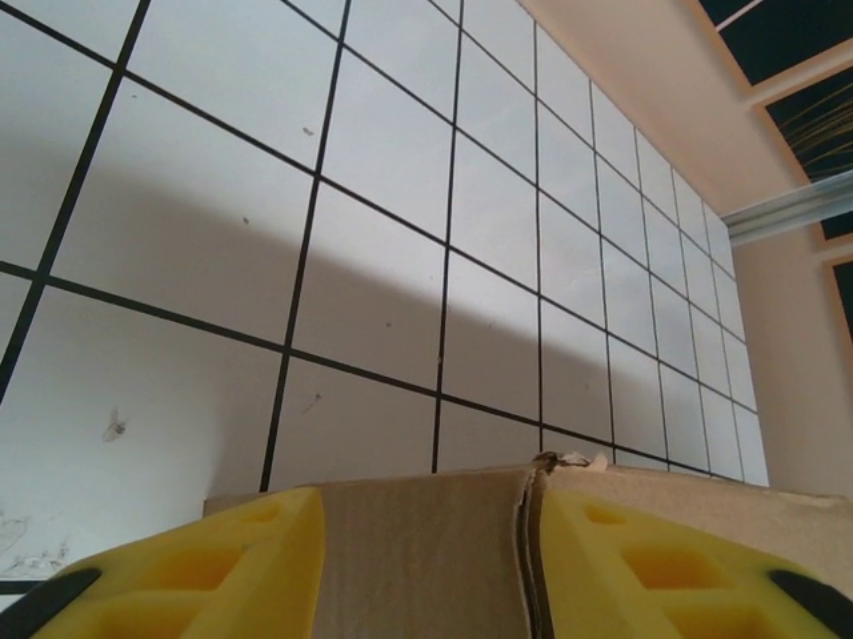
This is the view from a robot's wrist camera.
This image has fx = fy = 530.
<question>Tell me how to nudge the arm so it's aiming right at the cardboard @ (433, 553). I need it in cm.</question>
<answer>Right by 0.1 centimetres, down by 2.1 centimetres.</answer>
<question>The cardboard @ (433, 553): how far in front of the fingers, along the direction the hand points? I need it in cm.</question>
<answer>0.9 centimetres.</answer>
